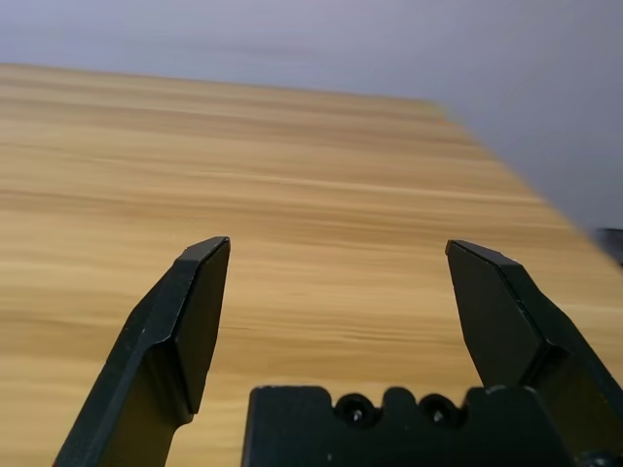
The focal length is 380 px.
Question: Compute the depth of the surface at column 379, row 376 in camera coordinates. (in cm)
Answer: Around 23 centimetres.

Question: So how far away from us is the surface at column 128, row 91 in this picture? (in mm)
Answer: Around 799 millimetres.

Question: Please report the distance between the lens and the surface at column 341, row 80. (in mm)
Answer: Around 906 millimetres.

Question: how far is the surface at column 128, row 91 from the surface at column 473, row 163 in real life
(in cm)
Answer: Around 69 centimetres.

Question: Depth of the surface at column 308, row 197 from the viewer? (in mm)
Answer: Around 446 millimetres.

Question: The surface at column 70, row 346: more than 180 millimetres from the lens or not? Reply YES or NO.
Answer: YES.

